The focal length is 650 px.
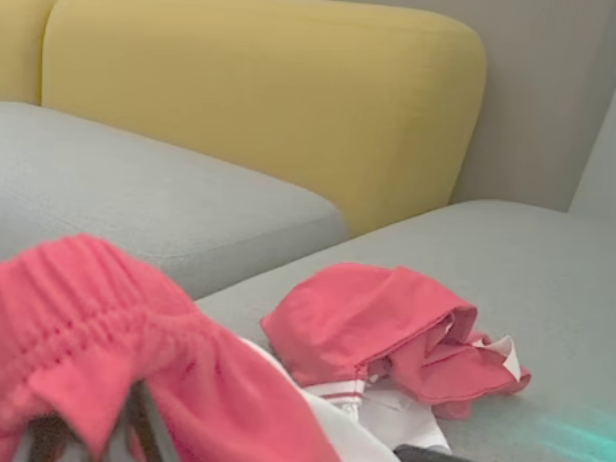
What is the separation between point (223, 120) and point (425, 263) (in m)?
0.71

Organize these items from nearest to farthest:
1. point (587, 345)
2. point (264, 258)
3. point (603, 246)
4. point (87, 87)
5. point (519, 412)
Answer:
point (519, 412), point (587, 345), point (264, 258), point (603, 246), point (87, 87)

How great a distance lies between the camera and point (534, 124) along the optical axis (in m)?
1.45

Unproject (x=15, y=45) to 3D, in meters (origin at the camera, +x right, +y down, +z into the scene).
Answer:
(-0.852, -0.566, 1.837)

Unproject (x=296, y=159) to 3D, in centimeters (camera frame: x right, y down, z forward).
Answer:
(-3.0, -14.9, 141.9)

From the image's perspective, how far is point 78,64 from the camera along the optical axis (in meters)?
1.75

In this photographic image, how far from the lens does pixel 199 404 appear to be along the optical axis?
0.11 metres

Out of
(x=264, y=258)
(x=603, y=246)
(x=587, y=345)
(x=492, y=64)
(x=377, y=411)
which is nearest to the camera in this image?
(x=377, y=411)

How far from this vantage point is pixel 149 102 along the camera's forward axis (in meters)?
1.62

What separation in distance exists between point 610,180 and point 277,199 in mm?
816

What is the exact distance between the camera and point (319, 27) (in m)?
1.39

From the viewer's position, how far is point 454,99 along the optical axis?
1.39 metres

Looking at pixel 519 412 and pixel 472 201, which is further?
pixel 472 201

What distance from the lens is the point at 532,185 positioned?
1.47 meters

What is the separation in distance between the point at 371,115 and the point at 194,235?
1.622ft

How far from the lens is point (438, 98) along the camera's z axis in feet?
4.41

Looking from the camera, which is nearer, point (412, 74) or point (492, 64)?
point (412, 74)

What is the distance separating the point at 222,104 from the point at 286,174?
23.0 centimetres

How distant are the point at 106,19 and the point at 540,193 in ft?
3.60

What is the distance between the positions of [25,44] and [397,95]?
114.0 centimetres

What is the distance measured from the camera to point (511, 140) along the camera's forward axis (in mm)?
1478

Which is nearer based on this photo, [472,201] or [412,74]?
[412,74]

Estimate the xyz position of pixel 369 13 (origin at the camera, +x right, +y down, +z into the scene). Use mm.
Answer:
(108, -420, 1395)
